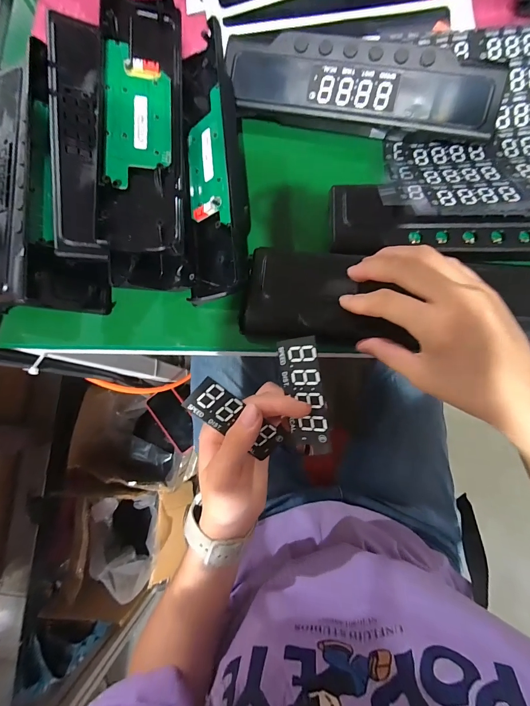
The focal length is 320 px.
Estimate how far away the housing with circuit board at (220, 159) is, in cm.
29.0
